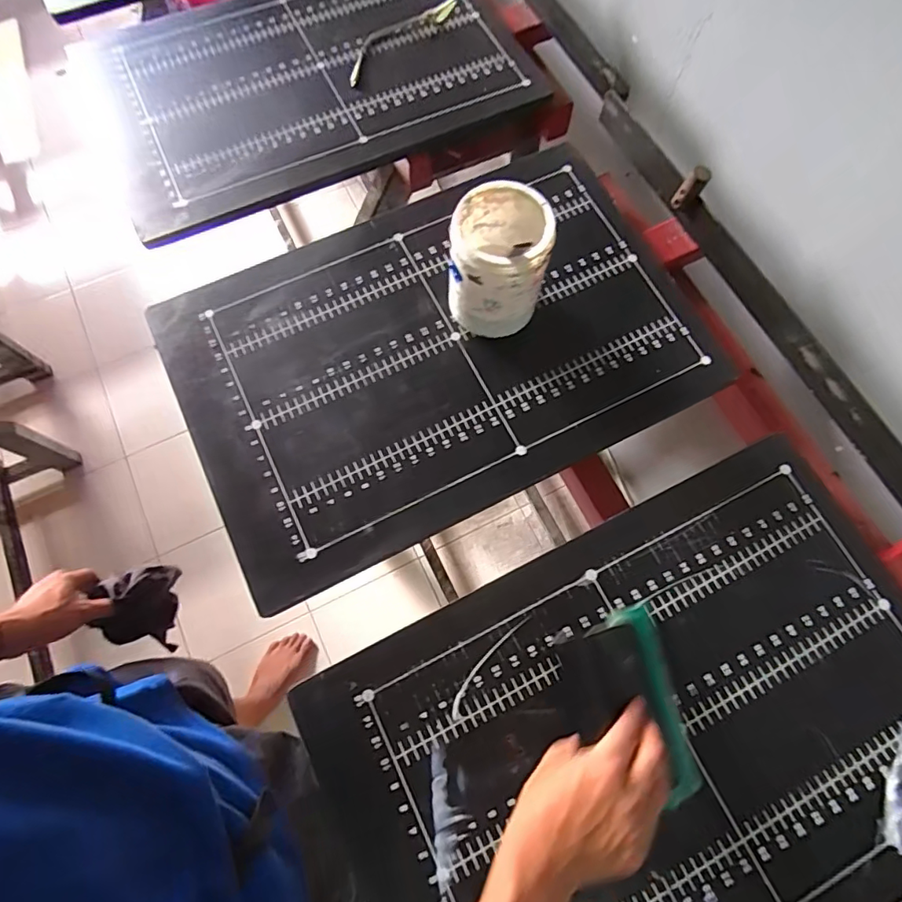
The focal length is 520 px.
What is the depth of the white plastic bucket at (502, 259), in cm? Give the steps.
Endpoints: (499, 180), (499, 338)
Real size ≈ 17.1 cm
Apparent size = 338 − 180 = 158 px
Distance from the camera = focal length × real size ÷ apparent size = 520 × 17.1 ÷ 158 = 56.3 cm
